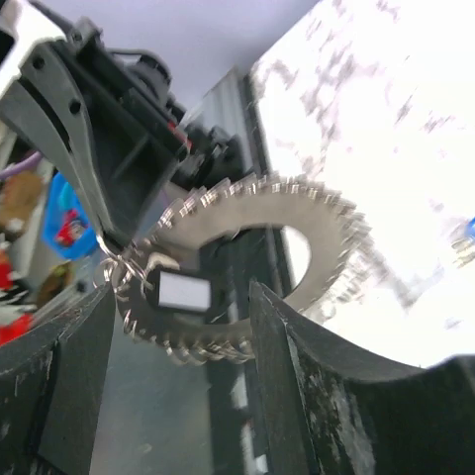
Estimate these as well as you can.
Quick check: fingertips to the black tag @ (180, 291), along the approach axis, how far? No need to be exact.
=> 1 centimeter
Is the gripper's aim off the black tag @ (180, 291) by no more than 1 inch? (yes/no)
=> yes
